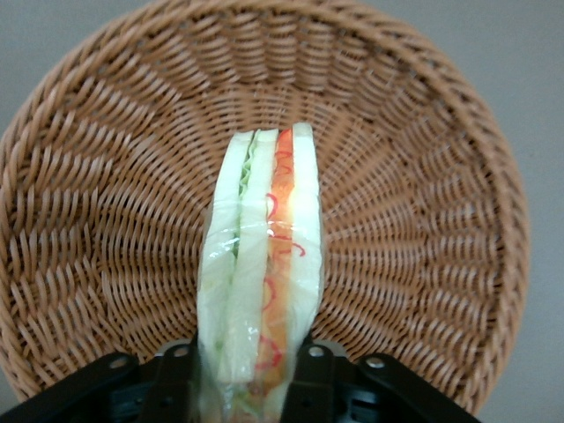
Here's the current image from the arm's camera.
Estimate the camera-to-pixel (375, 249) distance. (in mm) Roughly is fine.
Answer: 224 mm
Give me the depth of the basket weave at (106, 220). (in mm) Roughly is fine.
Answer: 219 mm
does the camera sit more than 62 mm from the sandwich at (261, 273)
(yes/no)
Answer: Yes
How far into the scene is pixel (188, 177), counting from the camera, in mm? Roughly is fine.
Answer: 218 mm
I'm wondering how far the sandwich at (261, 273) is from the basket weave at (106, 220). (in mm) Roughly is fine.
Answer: 139 mm
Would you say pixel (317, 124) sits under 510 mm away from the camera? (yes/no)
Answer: Yes
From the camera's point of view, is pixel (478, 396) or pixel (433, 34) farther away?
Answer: Pixel (433, 34)
